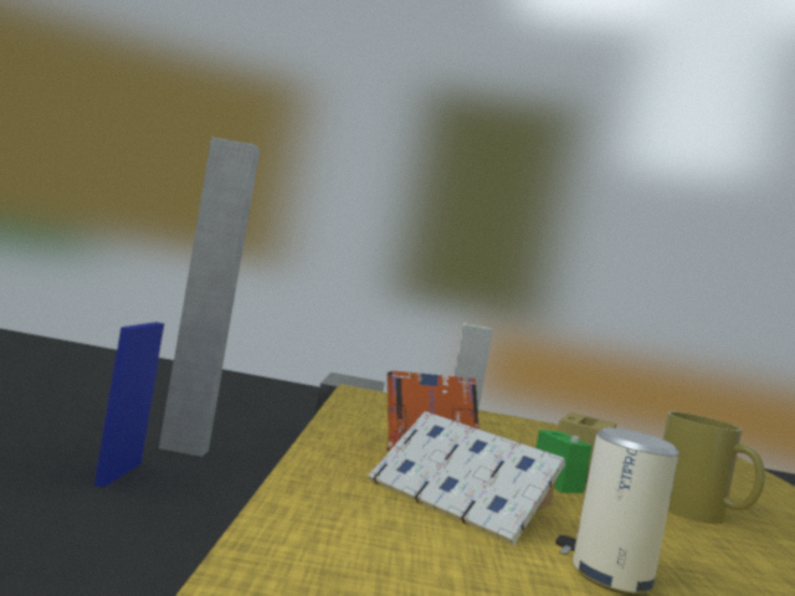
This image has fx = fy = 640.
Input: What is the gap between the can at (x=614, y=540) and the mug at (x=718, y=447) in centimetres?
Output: About 23.0 cm
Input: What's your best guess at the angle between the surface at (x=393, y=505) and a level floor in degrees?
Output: About 0 degrees
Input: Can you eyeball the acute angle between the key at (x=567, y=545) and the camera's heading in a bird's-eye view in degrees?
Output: About 29 degrees
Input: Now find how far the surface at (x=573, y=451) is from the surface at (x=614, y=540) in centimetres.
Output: About 25.8 cm
